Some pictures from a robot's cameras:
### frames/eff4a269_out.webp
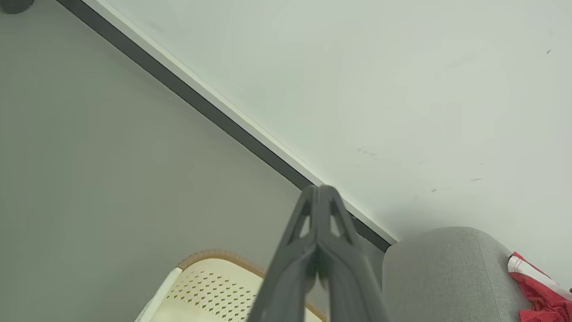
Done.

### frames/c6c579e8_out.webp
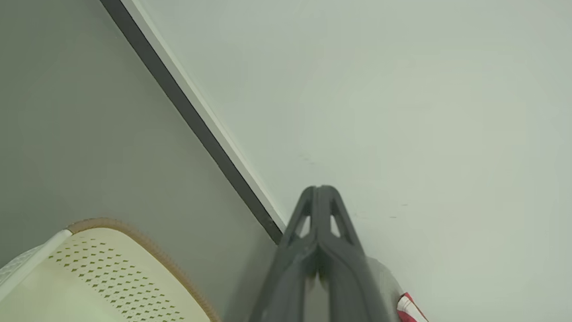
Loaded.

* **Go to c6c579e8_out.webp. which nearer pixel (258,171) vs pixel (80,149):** pixel (80,149)
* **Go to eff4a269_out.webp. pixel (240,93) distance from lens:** 28.6 inches
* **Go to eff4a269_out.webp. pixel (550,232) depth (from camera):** 29.4 inches
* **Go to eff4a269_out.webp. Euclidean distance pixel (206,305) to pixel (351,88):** 19.0 inches
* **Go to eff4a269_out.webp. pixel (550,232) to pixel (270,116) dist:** 30.2 inches
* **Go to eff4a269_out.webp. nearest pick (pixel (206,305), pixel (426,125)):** pixel (206,305)
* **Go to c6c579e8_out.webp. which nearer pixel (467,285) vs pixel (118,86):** pixel (118,86)
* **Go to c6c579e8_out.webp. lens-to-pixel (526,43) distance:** 20.3 inches
